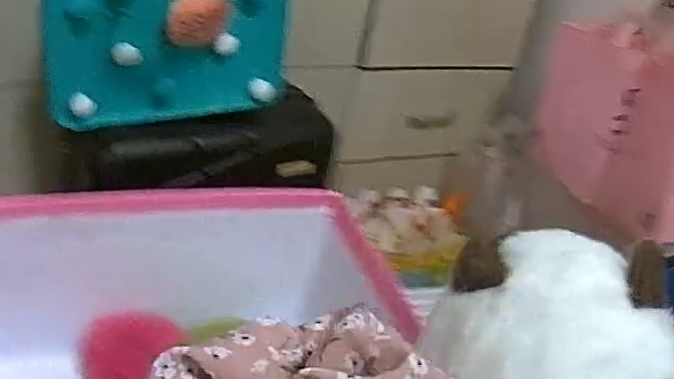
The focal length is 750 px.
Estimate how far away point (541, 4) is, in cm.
125.6
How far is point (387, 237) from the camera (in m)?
1.369
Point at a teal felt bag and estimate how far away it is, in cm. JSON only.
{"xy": [169, 25], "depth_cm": 80.1}
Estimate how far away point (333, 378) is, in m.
0.148
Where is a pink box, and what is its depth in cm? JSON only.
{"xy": [29, 270], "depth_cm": 37.4}
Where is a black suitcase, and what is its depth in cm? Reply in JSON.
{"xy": [280, 143], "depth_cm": 97.0}
